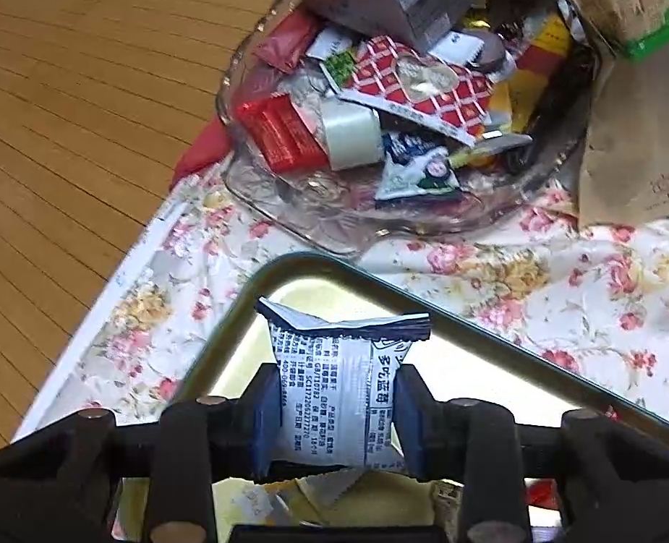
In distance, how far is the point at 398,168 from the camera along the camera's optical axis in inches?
12.65

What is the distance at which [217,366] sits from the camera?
0.305 meters

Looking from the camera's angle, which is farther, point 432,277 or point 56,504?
point 432,277

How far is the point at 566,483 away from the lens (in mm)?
84

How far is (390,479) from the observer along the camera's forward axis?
0.275 m

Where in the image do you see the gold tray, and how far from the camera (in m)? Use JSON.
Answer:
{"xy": [515, 351], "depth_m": 0.262}

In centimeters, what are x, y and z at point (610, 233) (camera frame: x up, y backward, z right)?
(2.1, -29.4, 16.6)

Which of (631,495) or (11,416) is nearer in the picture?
(631,495)

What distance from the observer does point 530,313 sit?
0.973 ft

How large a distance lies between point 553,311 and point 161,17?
922 mm

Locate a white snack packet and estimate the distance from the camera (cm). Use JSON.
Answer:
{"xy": [338, 394], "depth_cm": 13.7}

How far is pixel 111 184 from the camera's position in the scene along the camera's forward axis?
30.37 inches

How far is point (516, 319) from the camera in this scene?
29.7 cm

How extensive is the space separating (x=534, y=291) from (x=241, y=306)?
0.168m

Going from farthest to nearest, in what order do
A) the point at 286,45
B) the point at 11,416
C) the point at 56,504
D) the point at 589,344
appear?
the point at 11,416 > the point at 286,45 > the point at 589,344 > the point at 56,504

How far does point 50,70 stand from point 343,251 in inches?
36.60

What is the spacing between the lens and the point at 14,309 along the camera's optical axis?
71.7 centimetres

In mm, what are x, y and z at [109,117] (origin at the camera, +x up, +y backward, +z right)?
(257, -829, -380)

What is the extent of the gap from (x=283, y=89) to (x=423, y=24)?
0.385 feet
